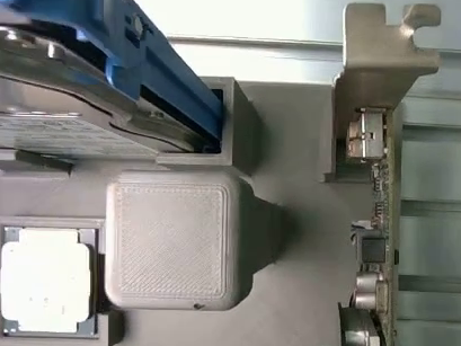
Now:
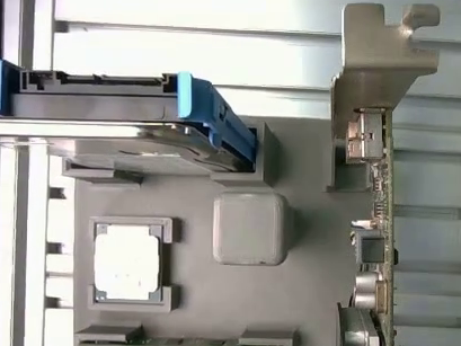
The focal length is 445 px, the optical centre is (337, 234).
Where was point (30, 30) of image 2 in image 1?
out of view
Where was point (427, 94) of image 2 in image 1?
[459, 51]
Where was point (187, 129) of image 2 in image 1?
[51, 47]
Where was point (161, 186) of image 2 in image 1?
[96, 175]
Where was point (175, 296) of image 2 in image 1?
[114, 327]
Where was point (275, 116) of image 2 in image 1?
[254, 80]
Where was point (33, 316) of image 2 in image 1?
out of view
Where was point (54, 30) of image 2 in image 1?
out of view
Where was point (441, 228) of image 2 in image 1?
out of view
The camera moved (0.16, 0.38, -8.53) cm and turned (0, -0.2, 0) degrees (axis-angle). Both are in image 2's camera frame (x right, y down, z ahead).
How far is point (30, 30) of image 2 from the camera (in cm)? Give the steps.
In image 1: out of view, so can't triangulate
Estimated depth ≈ 31.8 cm
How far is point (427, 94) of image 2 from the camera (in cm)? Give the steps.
In image 1: (459, 51)
Lens distortion: small
With the camera's turn undone = (459, 51) rotated by (0, 0.2, 0) degrees = (461, 51)
Disparity in y = 51 − 94 = -43 px
Pixels from centre = 51 − 234 = -183 px
Depth = (focal length × move down − pixels from centre × move ahead) ÷ disparity = (445 × 0.38 − (-183) × (-8.53)) ÷ (-43) = (169.1 − 1560.99) ÷ (-43) = -1391.89 ÷ (-43) = 32.4 cm
